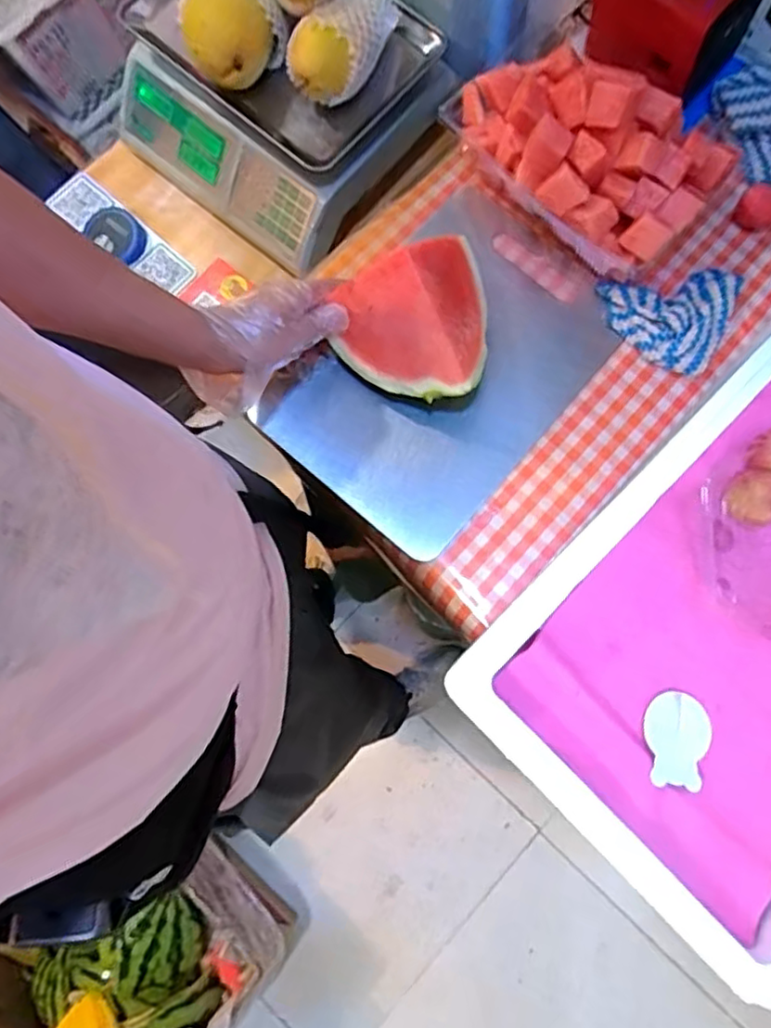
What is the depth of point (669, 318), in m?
0.610
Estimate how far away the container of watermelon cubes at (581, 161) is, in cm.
59.7
